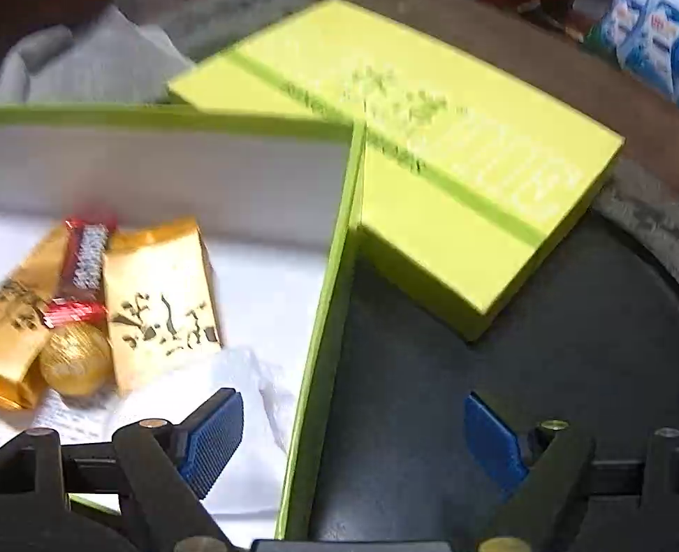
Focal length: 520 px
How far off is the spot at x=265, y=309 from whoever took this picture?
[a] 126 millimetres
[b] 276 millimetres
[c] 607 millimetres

b

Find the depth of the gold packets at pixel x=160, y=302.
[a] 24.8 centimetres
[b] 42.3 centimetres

a

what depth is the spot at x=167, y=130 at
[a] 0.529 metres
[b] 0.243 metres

b

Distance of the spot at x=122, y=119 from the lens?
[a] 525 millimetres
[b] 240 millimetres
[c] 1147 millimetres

b

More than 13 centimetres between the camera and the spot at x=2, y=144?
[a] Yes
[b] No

a

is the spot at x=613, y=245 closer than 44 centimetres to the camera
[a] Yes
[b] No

a

